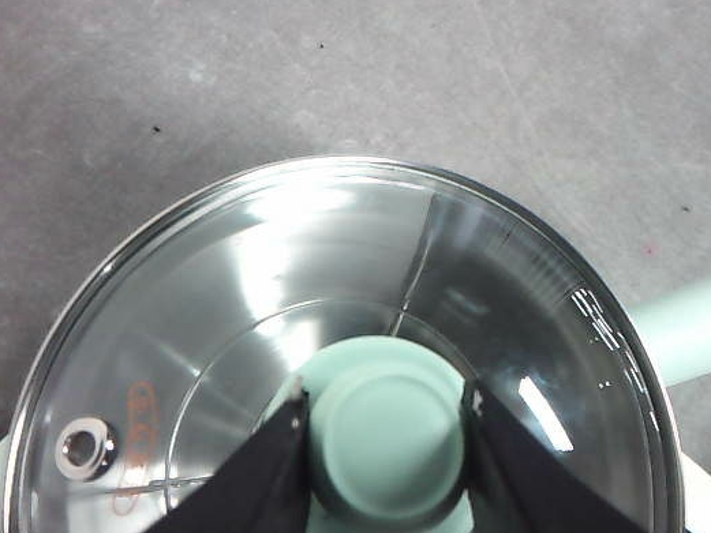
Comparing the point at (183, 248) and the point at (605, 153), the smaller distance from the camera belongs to the point at (183, 248).
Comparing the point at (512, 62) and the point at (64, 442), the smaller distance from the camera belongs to the point at (64, 442).
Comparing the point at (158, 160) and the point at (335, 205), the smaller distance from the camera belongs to the point at (335, 205).
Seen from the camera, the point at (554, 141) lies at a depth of 35.1 cm.
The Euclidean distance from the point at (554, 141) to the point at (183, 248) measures 25.4 cm.
